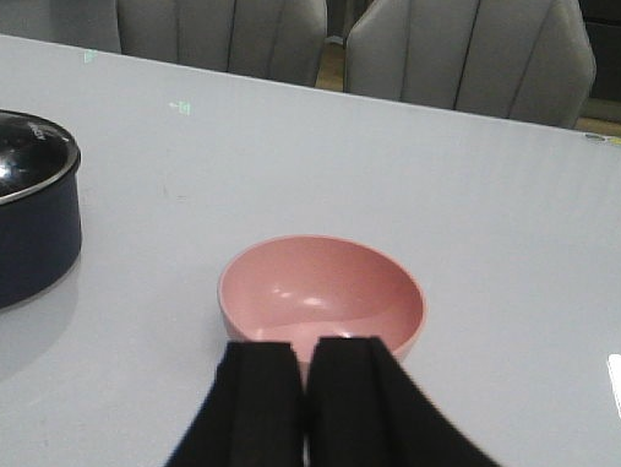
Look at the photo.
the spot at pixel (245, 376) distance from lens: 100 millimetres
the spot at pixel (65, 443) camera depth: 340 millimetres
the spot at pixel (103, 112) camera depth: 754 millimetres
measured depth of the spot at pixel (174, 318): 438 millimetres
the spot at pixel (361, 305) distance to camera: 438 millimetres
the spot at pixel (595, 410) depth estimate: 407 millimetres
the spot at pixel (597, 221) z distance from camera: 634 millimetres
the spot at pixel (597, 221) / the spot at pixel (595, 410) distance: 282 millimetres
